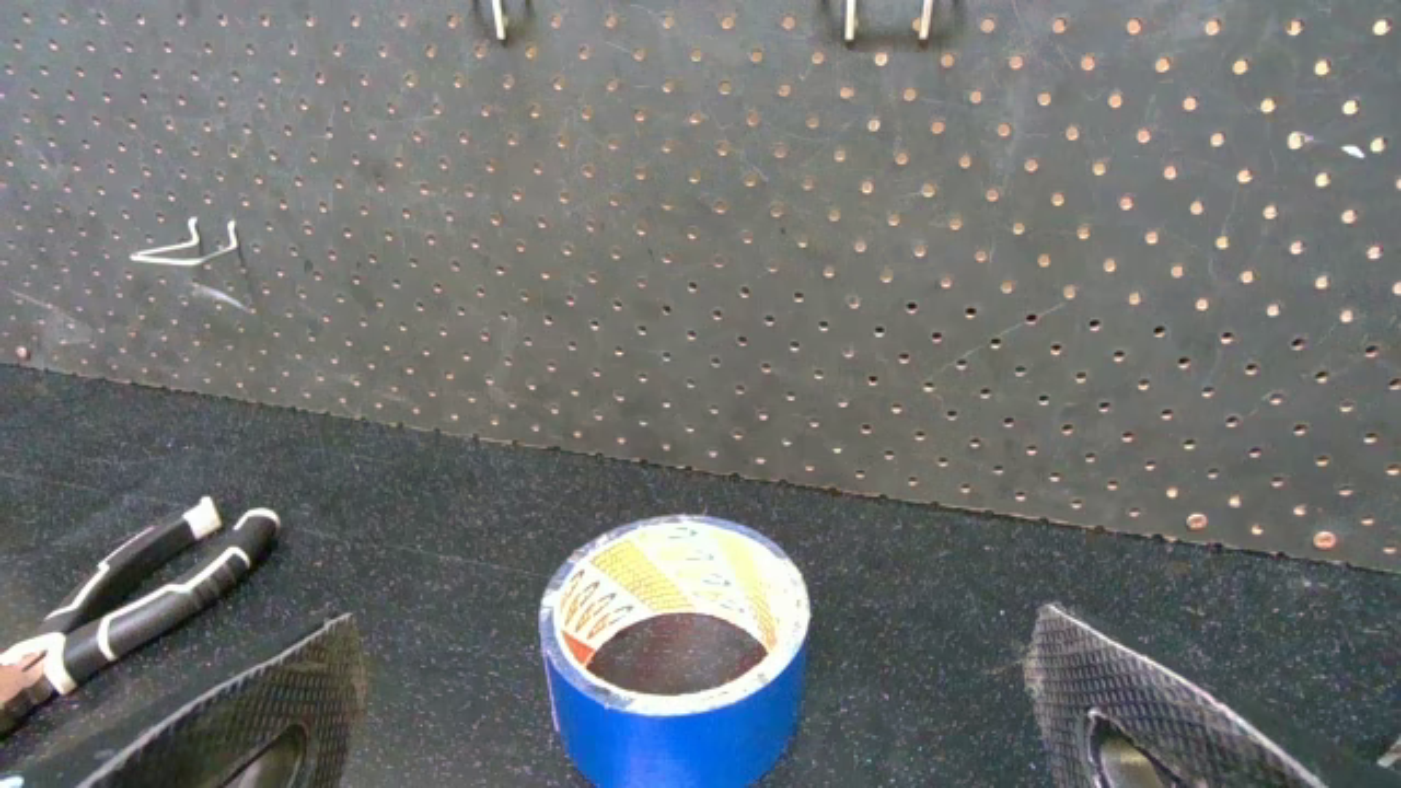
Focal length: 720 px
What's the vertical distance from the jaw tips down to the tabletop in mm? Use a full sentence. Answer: To bring its tips level with the tabletop, the hand must descend 157 millimeters.
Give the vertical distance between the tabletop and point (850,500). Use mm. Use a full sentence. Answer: Point (850,500) is 0 millimeters above the tabletop.
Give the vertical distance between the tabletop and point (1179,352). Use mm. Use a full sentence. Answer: Point (1179,352) is 94 millimeters above the tabletop.
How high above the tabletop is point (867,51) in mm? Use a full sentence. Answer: Relative to the tabletop, the height of point (867,51) is 206 millimeters.
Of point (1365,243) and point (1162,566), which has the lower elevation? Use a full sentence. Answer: The one that's lower is point (1162,566).
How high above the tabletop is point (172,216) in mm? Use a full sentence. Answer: Relative to the tabletop, the height of point (172,216) is 117 millimeters.
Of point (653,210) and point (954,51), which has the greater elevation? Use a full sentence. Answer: Of point (653,210) and point (954,51), point (954,51) is higher.
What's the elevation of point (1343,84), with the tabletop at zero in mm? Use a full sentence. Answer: Point (1343,84) is 197 millimeters above the tabletop.
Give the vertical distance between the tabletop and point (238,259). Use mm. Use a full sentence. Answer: Relative to the tabletop, the height of point (238,259) is 95 millimeters.
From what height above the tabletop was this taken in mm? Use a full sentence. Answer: The lens's height over the tabletop is 234 millimeters.
